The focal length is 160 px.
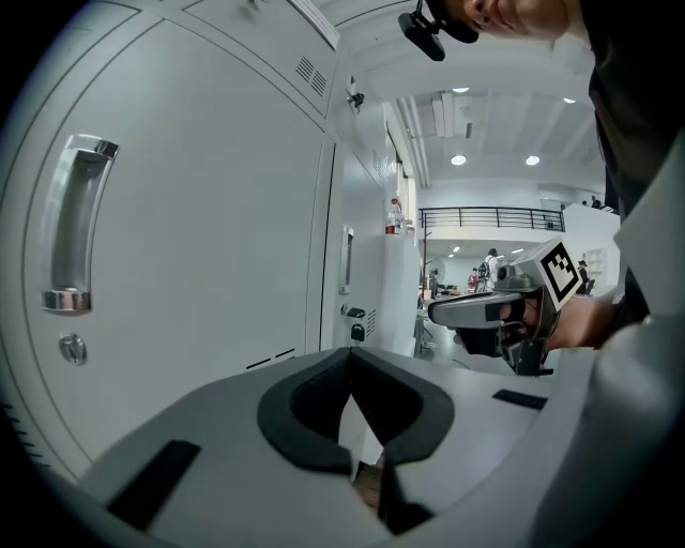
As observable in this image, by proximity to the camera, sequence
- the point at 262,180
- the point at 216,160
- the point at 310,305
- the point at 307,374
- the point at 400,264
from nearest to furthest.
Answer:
the point at 307,374 < the point at 216,160 < the point at 262,180 < the point at 310,305 < the point at 400,264

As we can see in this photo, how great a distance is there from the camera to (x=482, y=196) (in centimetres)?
411.8

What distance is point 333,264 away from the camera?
23.8 cm

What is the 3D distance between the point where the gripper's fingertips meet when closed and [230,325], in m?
0.11

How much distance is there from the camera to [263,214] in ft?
0.48

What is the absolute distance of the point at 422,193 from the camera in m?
5.06

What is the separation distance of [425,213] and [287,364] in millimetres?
6023

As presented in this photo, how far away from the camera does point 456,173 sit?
4.39 meters

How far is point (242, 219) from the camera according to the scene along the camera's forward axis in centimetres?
12.7

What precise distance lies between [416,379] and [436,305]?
0.388 feet

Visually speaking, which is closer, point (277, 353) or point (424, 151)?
point (277, 353)

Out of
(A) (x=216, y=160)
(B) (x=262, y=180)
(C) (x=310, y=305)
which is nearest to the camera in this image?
(A) (x=216, y=160)

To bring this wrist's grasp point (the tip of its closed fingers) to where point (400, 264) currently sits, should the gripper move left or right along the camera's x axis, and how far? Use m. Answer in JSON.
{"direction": "right", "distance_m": 0.170}

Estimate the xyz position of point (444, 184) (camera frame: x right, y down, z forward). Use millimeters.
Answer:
(3483, -3091, 4692)

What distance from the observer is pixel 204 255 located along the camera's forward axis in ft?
0.34

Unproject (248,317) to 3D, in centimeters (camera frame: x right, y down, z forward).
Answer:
(-9.0, 4.2, 13.8)

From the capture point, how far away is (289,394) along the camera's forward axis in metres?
0.06

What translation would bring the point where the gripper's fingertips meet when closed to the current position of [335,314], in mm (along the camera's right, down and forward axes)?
(-21, 8, 130)

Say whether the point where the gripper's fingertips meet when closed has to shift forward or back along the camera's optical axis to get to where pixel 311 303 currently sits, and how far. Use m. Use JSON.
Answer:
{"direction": "forward", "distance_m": 0.108}

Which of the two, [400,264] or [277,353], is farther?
[400,264]

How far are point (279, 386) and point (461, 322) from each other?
169 millimetres

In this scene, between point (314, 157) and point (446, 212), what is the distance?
598.3 centimetres

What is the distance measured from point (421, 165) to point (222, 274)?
20.016 feet

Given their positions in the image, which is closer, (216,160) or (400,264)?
(216,160)

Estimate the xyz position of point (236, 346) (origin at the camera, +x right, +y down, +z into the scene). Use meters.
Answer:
(-0.099, 0.067, 0.125)

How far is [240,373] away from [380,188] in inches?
20.09

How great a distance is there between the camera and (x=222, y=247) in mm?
114
